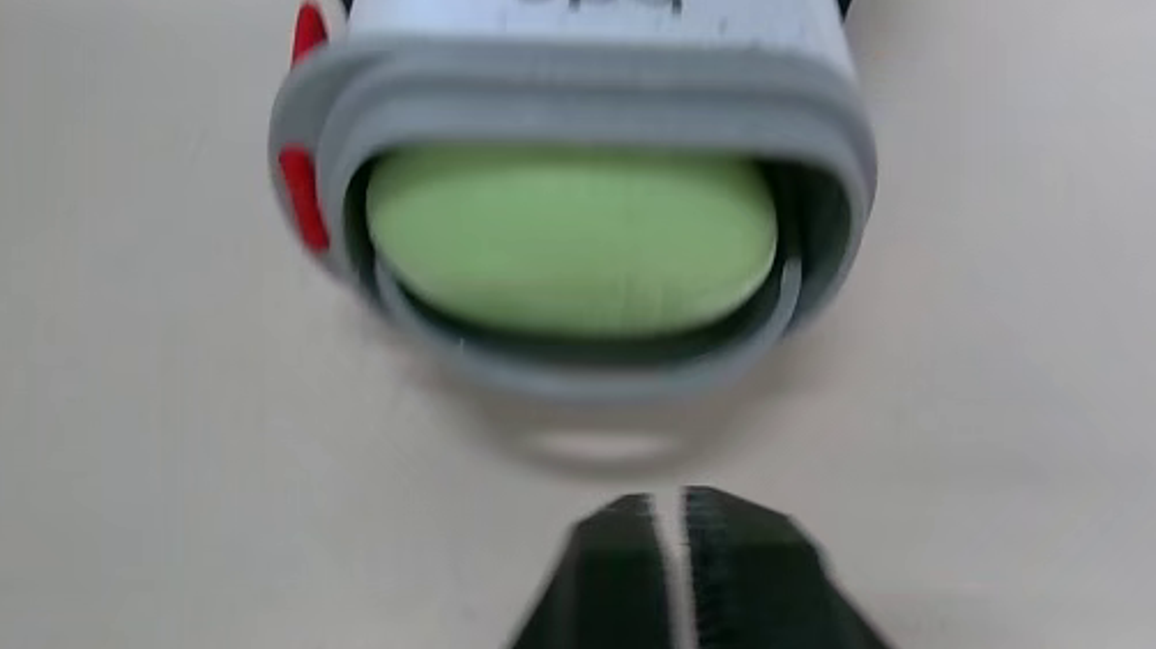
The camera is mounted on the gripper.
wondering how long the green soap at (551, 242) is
roughly 48 mm
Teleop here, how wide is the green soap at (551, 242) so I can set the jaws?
roughly 22 mm
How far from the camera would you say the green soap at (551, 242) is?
roughly 102 mm
